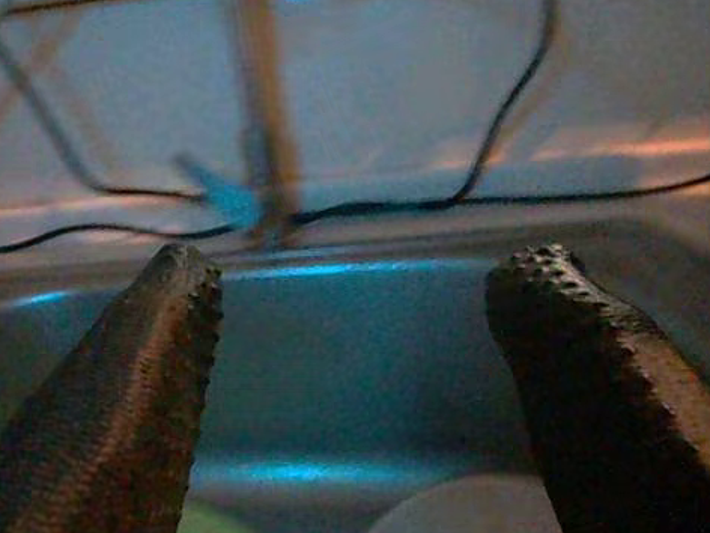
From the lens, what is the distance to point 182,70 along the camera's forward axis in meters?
0.444

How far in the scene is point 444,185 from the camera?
48.1 centimetres

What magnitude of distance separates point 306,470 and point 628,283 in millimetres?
256

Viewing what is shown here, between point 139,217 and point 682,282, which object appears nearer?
point 682,282

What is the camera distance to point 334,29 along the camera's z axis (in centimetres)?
43.9

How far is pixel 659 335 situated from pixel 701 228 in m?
0.375

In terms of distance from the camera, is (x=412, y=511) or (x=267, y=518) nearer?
(x=412, y=511)

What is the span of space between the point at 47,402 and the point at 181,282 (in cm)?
2.6

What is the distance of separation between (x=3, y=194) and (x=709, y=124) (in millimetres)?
578

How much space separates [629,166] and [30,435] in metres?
0.487

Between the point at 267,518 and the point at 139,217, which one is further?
the point at 139,217

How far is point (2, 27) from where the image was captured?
43.6 cm

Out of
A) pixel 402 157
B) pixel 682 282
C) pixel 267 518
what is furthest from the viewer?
pixel 402 157

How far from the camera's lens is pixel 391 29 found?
0.438m

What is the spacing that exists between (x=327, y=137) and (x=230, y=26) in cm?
12.0

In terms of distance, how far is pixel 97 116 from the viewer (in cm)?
46.3

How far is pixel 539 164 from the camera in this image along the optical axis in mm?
477

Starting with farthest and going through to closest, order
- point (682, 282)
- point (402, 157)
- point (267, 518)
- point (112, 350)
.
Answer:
point (402, 157) > point (267, 518) > point (682, 282) > point (112, 350)

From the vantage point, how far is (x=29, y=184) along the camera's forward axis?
19.62 inches

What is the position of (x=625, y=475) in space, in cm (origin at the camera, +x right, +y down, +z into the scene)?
(3.0, 2.3, 6.9)

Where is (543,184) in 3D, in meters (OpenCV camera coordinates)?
(0.148, -0.065, 0.477)

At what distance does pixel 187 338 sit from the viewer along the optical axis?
8.0 centimetres

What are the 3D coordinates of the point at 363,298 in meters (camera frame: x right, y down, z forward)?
(0.006, 0.021, 0.416)
